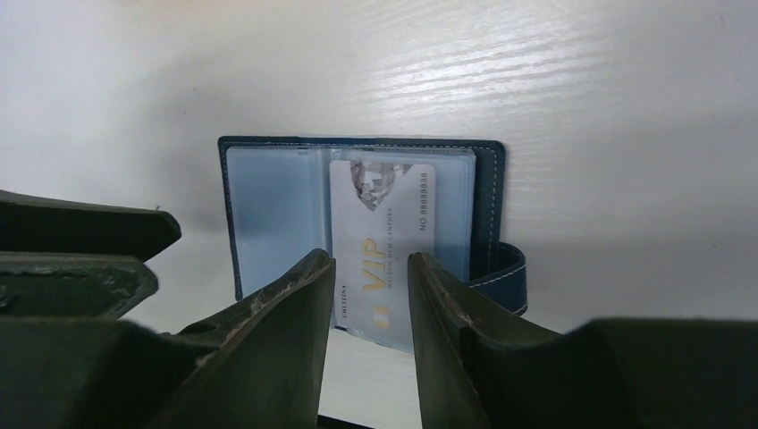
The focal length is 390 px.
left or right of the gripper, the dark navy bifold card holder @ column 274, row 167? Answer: left
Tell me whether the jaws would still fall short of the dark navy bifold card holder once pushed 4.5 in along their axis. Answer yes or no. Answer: no
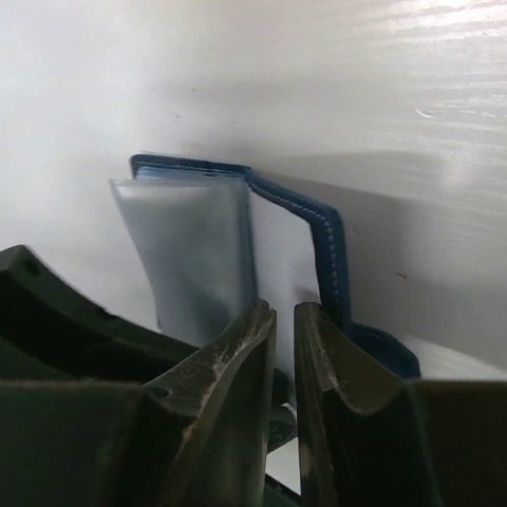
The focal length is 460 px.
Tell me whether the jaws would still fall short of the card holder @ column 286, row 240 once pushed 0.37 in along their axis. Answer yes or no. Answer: yes
